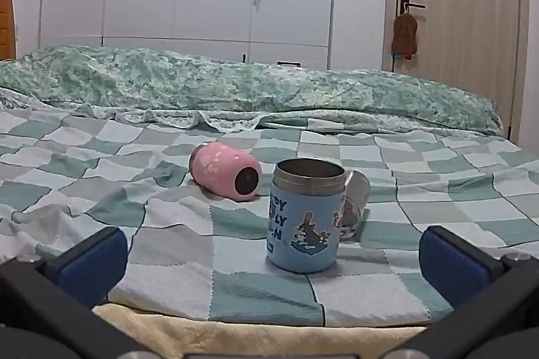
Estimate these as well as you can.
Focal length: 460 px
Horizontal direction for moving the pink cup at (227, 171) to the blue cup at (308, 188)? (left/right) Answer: right
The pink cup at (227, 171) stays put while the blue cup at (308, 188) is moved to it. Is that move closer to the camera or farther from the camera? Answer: farther
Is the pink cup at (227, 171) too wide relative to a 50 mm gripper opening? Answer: yes
